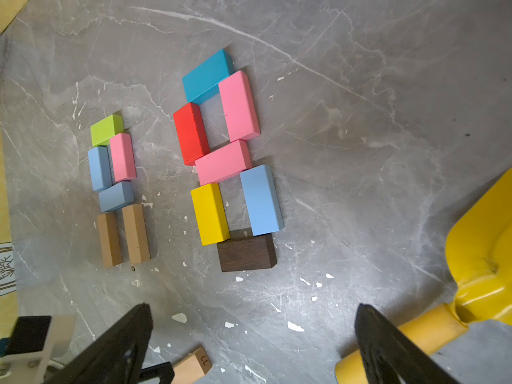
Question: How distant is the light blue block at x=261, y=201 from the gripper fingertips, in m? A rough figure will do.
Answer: I estimate 0.12 m.

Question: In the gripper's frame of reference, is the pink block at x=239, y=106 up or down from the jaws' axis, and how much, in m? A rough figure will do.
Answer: Go 0.06 m up.

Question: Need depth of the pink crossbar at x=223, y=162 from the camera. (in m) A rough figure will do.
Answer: Somewhere near 0.22 m.

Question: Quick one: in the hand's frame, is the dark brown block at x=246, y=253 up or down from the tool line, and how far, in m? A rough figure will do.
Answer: It's 0.06 m down in the gripper's frame.

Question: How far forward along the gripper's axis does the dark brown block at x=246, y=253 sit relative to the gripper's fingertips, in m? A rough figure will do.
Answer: I'd say 0.11 m.

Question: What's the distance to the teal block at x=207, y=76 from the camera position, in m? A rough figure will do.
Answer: Somewhere near 0.23 m.

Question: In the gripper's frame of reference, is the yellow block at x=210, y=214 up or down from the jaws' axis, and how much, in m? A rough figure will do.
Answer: You'd move 0.04 m down.

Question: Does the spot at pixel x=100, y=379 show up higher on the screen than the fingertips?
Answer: No.

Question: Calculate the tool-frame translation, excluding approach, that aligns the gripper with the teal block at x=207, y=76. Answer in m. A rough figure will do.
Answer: Move 0.05 m left and 0.09 m up.

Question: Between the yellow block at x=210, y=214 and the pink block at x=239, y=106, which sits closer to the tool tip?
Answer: Looks like the yellow block.

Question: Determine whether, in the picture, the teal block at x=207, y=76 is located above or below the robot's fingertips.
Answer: In the picture, the teal block at x=207, y=76 is above the robot's fingertips.

